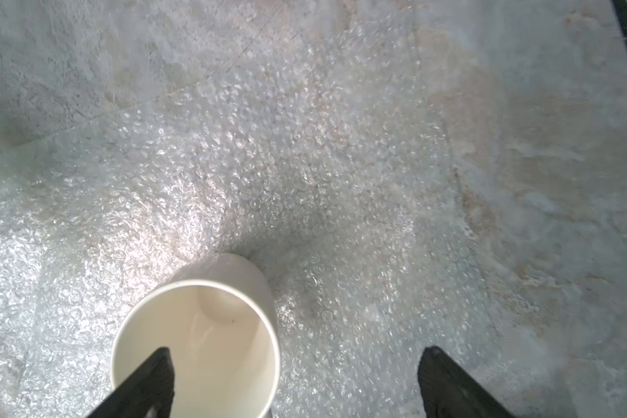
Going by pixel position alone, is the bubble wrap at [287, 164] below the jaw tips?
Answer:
no
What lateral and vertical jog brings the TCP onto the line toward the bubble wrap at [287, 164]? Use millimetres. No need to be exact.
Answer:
left by 4mm and up by 6mm
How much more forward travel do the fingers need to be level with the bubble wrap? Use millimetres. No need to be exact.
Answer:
around 167mm
